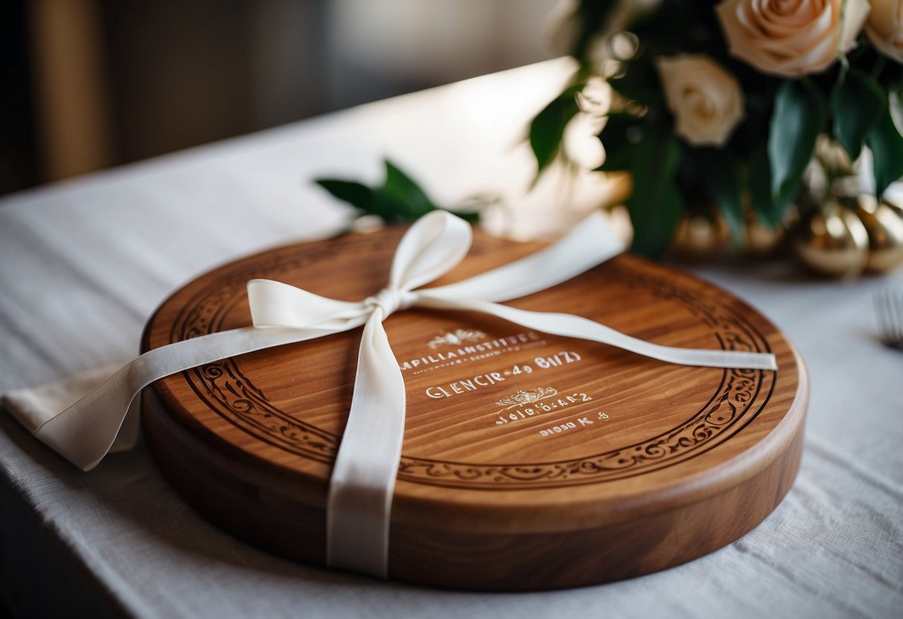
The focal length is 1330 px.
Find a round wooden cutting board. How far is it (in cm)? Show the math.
Pixel: (490, 422)
Edges: (147, 404), (802, 440)
Apparent size = √((802 - 147)² + (440 - 404)²) = 656 px
Real size ≈ 28.3 cm
Depth = focal length · real size / apparent size = 1330 · 28.3 / 656 = 57.4 cm
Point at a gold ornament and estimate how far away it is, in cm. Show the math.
Pixel: (832, 241)
Edges: (806, 216), (863, 269)
Apparent size = √((863 - 806)² + (269 - 216)²) = 78 px
Real size ≈ 4.5 cm
Depth = focal length · real size / apparent size = 1330 · 4.5 / 78 = 76.7 cm
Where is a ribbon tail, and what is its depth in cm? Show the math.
Pixel: (609, 336)
Edges: (419, 299), (774, 369)
Apparent size = √((774 - 419)² + (369 - 299)²) = 362 px
Real size ≈ 17.4 cm
Depth = focal length · real size / apparent size = 1330 · 17.4 / 362 = 63.9 cm
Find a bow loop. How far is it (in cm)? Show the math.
Pixel: (298, 306)
Edges: (247, 300), (365, 317)
Apparent size = √((365 - 247)² + (317 - 300)²) = 119 px
Real size ≈ 5.6 cm
Depth = focal length · real size / apparent size = 1330 · 5.6 / 119 = 62.6 cm
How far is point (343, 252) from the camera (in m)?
0.72
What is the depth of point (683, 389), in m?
0.61
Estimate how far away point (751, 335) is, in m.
0.65
